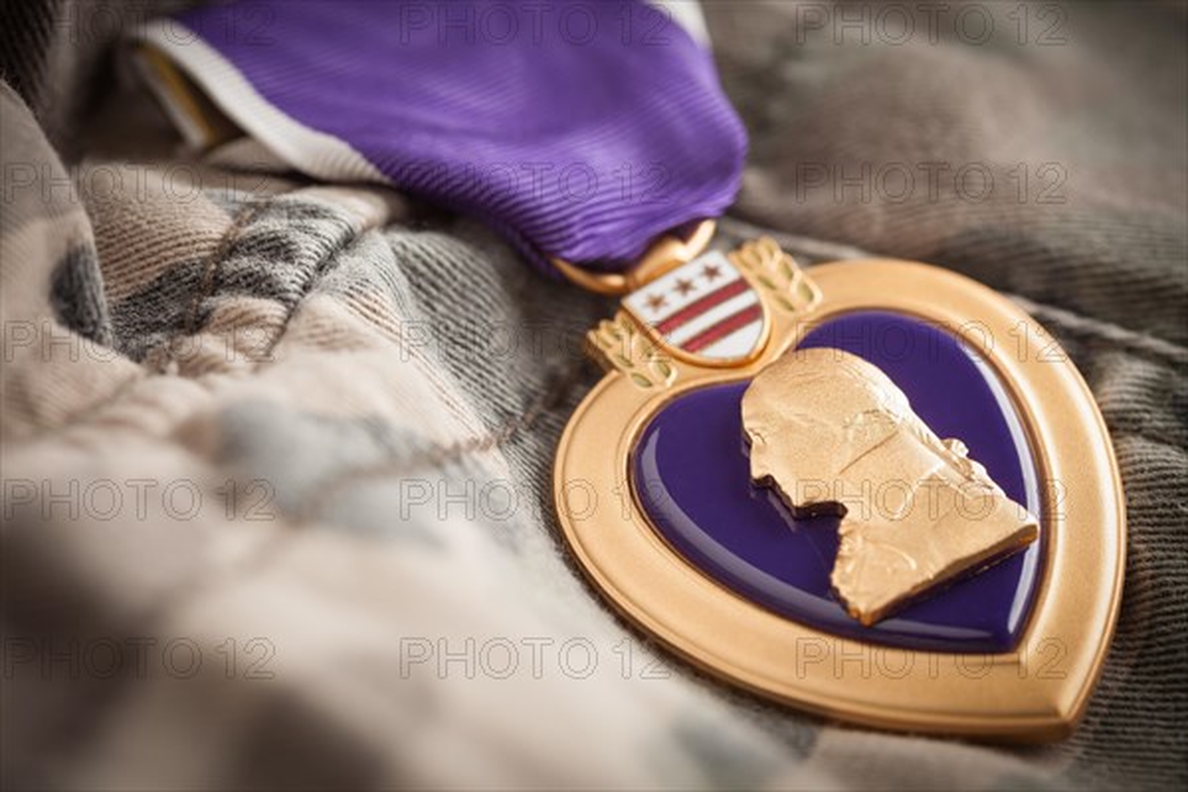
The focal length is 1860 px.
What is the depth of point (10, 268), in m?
0.112
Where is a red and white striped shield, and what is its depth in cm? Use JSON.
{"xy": [701, 309], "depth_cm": 12.8}
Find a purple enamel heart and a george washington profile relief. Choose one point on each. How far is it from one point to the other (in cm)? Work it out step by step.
Purple enamel heart: at (806, 549), depth: about 11.4 cm
George washington profile relief: at (874, 480), depth: about 11.5 cm
Difference in the image plane: about 0.6 cm
Depth difference = 11.5 - 11.4 = 0.1 cm
Straight-line distance = sqrt(difference in the image plane^2 + depth difference^2) = sqrt(0.6^2 + 0.1^2) = 0.6 cm
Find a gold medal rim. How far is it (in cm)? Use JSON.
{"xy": [840, 668], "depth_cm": 10.9}
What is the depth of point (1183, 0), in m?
0.157
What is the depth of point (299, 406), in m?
0.109
